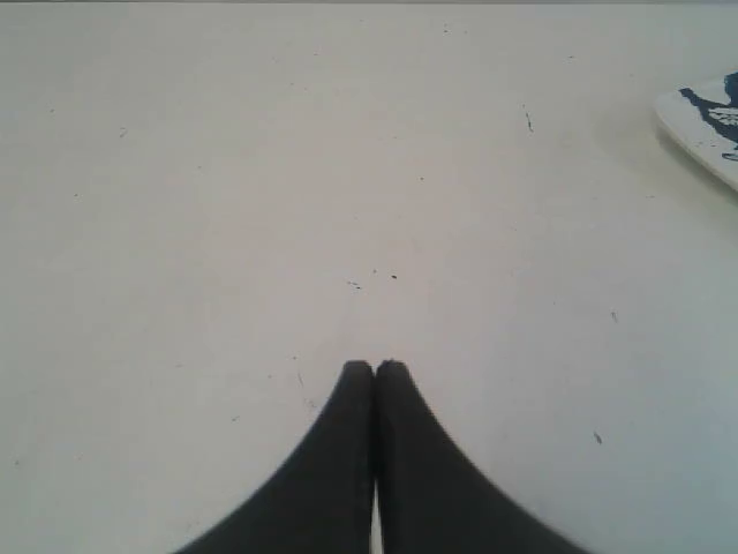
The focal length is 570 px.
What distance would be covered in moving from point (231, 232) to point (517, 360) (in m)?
0.190

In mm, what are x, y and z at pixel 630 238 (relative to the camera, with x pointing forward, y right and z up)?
(348, 160, 8)

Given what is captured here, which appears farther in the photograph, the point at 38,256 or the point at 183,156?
the point at 183,156

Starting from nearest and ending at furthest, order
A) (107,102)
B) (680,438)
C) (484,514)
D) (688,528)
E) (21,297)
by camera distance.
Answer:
(484,514)
(688,528)
(680,438)
(21,297)
(107,102)

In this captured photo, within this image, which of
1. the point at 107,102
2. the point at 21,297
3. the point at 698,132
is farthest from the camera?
the point at 107,102

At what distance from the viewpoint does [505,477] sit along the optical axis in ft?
0.783

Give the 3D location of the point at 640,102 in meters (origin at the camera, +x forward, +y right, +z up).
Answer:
(0.470, 0.224, 0.122)

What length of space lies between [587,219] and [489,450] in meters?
0.178

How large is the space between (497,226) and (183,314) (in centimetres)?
19.5

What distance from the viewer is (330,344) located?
29.1cm

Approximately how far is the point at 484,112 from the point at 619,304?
0.699 feet

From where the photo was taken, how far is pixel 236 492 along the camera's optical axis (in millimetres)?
238

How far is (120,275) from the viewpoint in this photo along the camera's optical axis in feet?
1.088

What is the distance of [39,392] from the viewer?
274 mm

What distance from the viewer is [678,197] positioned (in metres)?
0.377

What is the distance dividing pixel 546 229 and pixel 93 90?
39.8cm

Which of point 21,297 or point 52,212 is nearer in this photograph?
point 21,297

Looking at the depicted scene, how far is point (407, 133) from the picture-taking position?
44.1cm

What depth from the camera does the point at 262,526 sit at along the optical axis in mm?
63

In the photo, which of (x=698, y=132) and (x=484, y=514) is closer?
(x=484, y=514)

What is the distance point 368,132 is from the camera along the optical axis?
0.444 m

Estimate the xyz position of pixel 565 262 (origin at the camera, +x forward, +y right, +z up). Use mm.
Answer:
(334, 116, -7)

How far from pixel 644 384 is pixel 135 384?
243mm
